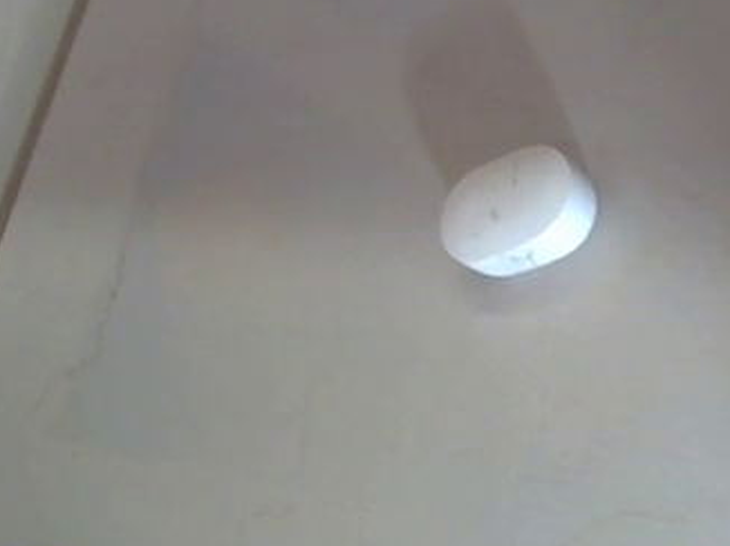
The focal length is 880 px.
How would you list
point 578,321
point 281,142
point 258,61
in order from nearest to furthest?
point 578,321
point 281,142
point 258,61

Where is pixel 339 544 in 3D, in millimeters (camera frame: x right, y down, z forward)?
(-10, 110, 357)

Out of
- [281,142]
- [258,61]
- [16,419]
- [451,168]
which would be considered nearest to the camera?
[451,168]

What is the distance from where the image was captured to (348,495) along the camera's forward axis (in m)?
0.36

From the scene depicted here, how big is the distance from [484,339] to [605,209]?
0.222ft

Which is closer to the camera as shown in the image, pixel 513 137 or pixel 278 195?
pixel 513 137

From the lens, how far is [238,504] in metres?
0.41

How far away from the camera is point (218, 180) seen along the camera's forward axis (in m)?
0.52

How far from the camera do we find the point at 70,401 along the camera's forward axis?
1.808 ft

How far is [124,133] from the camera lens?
623 millimetres

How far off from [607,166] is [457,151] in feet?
0.26

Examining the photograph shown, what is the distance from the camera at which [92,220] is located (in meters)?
0.61

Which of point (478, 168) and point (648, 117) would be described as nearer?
point (648, 117)

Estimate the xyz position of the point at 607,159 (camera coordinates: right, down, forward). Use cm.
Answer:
(9.1, -4.2, 32.4)

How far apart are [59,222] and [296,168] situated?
0.26 meters

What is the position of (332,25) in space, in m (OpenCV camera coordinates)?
(-0.017, -0.135, 0.485)

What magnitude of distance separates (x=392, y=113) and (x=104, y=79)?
1.105ft

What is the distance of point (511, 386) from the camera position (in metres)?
0.32

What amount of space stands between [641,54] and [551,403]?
0.14m

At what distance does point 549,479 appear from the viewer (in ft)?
0.98

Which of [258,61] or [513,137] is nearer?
[513,137]

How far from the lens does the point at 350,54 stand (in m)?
0.46

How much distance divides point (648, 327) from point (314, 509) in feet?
0.54
